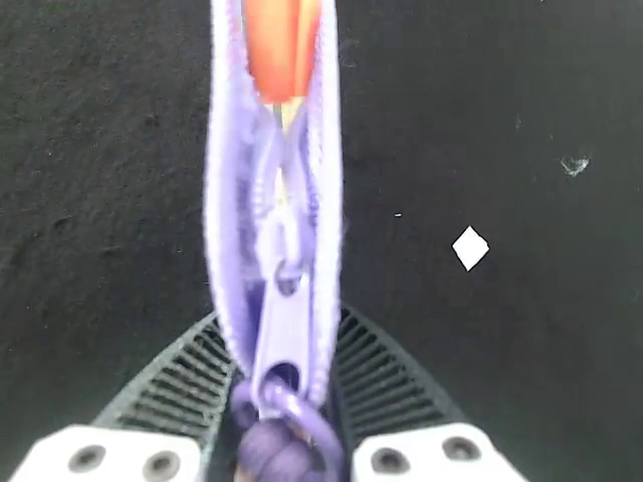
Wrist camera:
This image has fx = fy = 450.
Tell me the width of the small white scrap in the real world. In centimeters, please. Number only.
2.4
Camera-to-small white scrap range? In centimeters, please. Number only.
31.7
